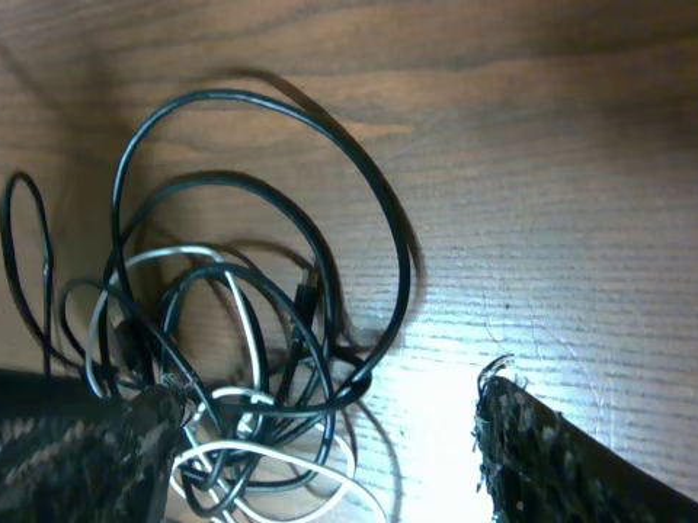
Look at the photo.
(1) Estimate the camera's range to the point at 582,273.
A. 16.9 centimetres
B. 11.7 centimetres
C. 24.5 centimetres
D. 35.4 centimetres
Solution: A
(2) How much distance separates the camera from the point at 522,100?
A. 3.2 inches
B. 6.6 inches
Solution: B
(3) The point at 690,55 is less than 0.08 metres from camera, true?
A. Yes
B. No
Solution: B
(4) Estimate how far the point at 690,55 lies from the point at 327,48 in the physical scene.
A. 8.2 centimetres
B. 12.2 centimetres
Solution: B
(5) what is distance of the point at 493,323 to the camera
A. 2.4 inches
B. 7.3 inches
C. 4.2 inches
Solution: B
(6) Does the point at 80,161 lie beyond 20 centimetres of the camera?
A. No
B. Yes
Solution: B
